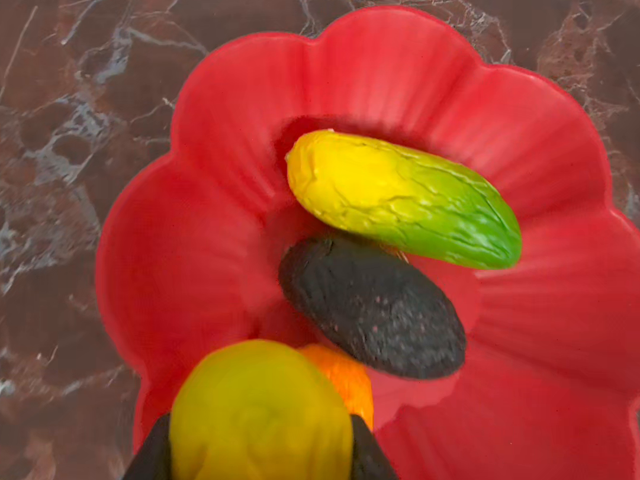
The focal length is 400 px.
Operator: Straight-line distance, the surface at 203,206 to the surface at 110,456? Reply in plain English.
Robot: Going straight from the surface at 203,206 to the surface at 110,456 covers 4.8 in.
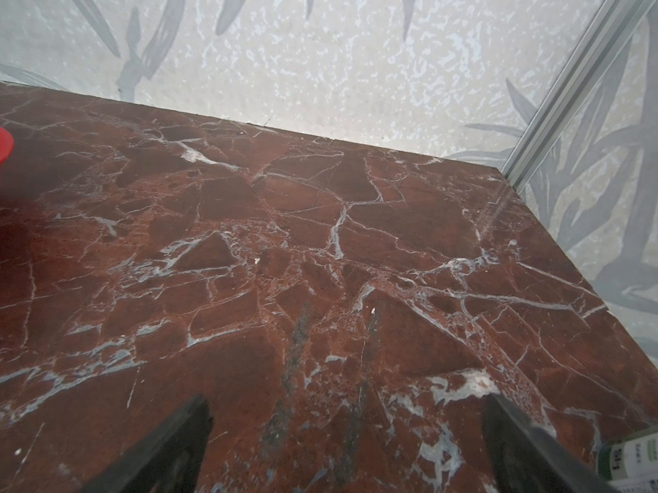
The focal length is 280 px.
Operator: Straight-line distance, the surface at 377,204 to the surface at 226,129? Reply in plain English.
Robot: Going straight from the surface at 377,204 to the surface at 226,129 covers 8.8 in.
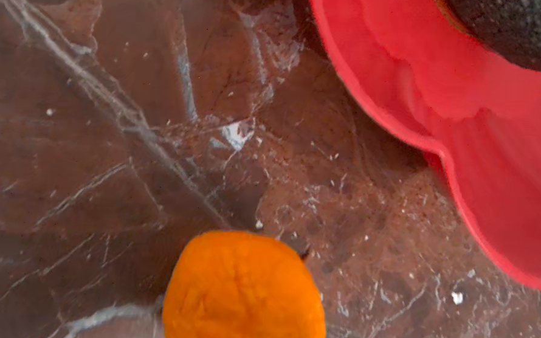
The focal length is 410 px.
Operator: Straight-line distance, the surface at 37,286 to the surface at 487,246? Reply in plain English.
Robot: Going straight from the surface at 37,286 to the surface at 487,246 covers 5.5 in.
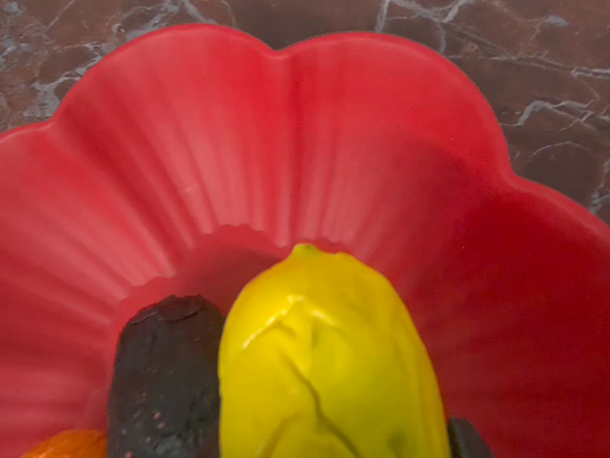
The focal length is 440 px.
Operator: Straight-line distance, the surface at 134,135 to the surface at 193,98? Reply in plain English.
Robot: Going straight from the surface at 134,135 to the surface at 193,98 covers 1.1 in.
